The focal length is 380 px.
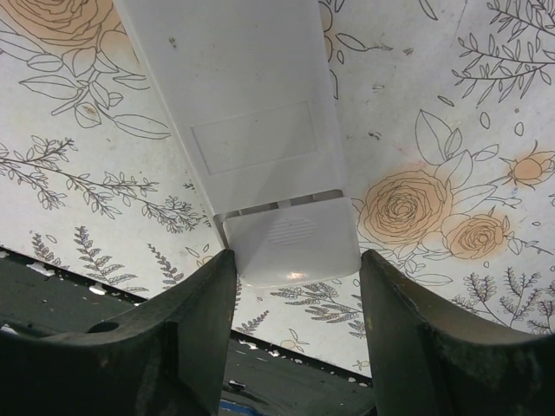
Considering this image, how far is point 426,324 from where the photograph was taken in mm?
72

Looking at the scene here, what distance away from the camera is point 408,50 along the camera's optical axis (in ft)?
0.408

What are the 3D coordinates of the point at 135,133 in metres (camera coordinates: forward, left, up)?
(0.140, 0.051, 0.027)

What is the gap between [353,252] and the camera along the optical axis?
0.142 m

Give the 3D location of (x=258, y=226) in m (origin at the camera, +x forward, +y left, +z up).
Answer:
(0.140, 0.007, -0.007)

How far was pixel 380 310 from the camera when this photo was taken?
10.8 centimetres

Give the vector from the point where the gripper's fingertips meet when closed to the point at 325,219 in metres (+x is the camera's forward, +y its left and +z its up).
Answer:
(-0.011, -0.010, 0.016)

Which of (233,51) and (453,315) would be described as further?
(233,51)

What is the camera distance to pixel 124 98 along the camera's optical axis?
133mm

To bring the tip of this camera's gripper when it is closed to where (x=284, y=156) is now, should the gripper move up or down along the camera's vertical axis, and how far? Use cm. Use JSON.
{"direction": "up", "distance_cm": 3.7}

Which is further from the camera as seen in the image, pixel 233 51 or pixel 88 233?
pixel 88 233

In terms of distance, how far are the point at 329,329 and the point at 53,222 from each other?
143 mm

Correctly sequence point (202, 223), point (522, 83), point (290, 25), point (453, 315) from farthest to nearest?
1. point (202, 223)
2. point (522, 83)
3. point (290, 25)
4. point (453, 315)

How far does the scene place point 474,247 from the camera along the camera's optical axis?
174 millimetres

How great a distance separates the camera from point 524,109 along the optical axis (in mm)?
136

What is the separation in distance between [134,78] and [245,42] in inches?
1.77

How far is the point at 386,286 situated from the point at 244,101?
0.069 m

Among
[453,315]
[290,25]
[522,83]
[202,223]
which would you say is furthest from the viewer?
[202,223]

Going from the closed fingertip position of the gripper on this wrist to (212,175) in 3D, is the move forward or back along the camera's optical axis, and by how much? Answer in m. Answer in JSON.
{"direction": "back", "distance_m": 0.019}

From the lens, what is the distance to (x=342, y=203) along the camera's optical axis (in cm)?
13.6

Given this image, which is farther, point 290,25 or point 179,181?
point 179,181

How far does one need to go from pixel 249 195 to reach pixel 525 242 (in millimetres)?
137

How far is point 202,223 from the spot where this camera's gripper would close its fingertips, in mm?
45

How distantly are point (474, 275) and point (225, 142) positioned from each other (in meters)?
0.144

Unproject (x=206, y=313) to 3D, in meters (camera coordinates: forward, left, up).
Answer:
(0.102, 0.019, -0.028)

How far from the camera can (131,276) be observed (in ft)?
0.589

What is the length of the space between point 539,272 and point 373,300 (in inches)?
4.90
